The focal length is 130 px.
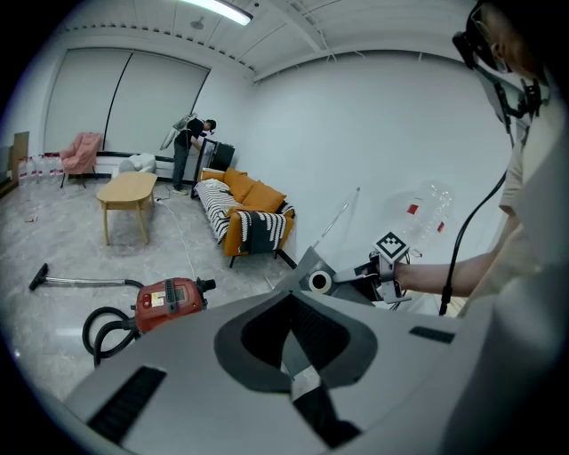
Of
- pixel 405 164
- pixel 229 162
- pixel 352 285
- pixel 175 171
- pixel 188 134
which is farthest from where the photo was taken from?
pixel 229 162

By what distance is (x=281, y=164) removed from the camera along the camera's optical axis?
165.1cm

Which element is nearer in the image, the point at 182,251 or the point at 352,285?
the point at 352,285

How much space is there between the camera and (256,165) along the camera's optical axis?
2.02 m

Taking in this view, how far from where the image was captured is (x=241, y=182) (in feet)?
5.90

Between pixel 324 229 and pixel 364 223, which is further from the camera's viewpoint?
pixel 324 229

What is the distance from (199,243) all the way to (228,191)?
92.7 centimetres

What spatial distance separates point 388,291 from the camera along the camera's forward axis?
0.23m

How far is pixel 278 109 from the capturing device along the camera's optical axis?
1683mm

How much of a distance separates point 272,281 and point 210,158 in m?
2.34

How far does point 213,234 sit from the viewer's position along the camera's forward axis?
1526mm

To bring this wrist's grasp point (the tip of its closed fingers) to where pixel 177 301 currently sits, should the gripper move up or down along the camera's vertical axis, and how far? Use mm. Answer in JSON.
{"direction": "down", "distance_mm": 229}

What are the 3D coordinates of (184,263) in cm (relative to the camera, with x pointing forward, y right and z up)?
(99.2, -89.9, -32.1)

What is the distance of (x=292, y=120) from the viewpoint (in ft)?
4.97

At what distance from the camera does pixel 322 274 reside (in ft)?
1.15

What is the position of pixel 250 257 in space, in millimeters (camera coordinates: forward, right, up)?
(1453, -409, -339)

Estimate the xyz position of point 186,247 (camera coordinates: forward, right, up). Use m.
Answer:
(1.155, -1.007, -0.205)

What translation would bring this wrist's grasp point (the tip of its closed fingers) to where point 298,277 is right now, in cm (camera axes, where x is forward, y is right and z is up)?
(29.3, 2.7, -10.5)

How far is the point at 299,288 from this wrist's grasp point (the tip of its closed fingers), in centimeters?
29.1

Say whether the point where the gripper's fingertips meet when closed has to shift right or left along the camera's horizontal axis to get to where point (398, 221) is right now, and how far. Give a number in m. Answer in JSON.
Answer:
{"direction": "right", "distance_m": 0.831}

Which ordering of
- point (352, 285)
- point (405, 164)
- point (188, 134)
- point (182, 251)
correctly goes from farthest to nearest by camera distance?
point (188, 134) → point (182, 251) → point (405, 164) → point (352, 285)

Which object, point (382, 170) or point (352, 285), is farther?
point (382, 170)

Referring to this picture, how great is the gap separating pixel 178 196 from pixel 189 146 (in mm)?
928

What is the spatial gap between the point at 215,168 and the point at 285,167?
5.049 ft

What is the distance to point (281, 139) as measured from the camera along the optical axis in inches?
64.81

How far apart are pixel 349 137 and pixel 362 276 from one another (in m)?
1.30

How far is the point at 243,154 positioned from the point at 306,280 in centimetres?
266.4
